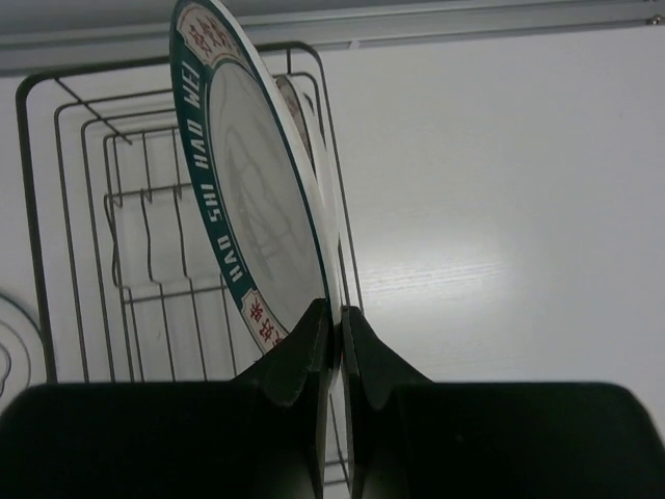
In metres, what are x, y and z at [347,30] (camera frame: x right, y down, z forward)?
(0.008, -0.253, 0.458)

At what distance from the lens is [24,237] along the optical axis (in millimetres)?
422

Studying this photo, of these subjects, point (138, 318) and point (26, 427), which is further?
point (138, 318)

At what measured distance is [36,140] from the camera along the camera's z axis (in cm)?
42.9

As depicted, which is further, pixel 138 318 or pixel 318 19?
pixel 318 19

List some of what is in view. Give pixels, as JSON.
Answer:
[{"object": "blue-rimmed plate", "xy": [249, 198]}]

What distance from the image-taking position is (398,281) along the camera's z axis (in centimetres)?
43.9

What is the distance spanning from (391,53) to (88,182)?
356 millimetres

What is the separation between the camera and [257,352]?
1.393ft

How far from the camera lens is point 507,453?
0.031 metres

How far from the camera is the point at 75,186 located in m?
0.428

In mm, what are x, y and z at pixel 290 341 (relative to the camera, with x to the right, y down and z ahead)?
(-13, 22, 104)

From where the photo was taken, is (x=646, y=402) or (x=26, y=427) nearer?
(x=26, y=427)

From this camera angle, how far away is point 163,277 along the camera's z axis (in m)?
0.426

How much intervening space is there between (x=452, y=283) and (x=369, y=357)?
0.366 metres

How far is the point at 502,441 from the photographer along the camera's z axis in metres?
0.031

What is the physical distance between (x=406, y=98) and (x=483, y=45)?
11.1 cm

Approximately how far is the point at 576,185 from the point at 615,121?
9.2 centimetres
